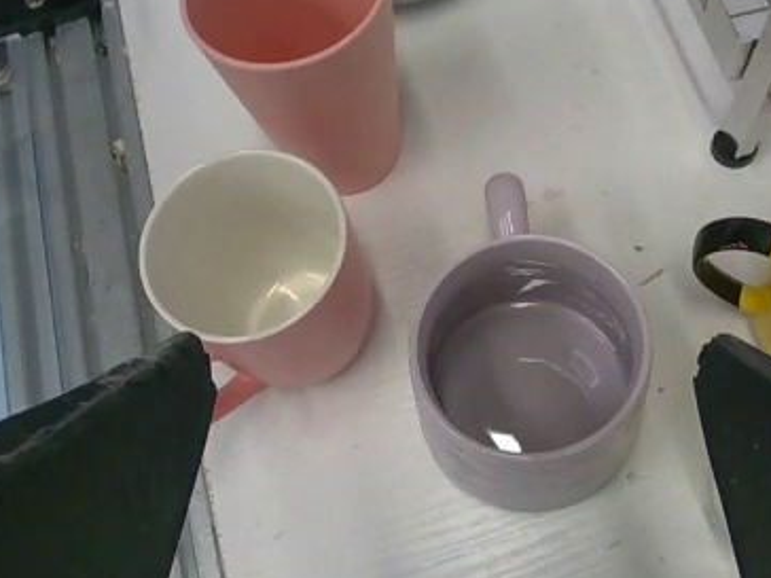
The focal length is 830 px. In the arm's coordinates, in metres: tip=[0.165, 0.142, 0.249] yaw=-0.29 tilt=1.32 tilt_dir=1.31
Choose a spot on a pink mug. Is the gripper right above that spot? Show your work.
Pink mug: at (255, 267)
Spot straight below the gripper: (504, 523)
Gap right in the image: about -0.114 m
Gap up in the image: about 0.112 m
Image right, in the arm's axes = (cos(yaw), sin(yaw)) = (cos(-0.29), sin(-0.29)) = (0.958, -0.286)
Image up, in the arm's axes = (-sin(yaw), cos(yaw)) = (0.286, 0.958)
Move = gap right * image right + gap up * image up = -0.114 * (0.958, -0.286) + 0.112 * (0.286, 0.958) = (-0.077, 0.140) m
Goal = tip + move = (0.165, 0.142) + (-0.077, 0.140) = (0.088, 0.282) m
Length of the move = sqrt((-0.077)^2 + 0.140^2) = 0.160 m
Lined up (within 0.02 m)? 0.160 >= 0.02, so no
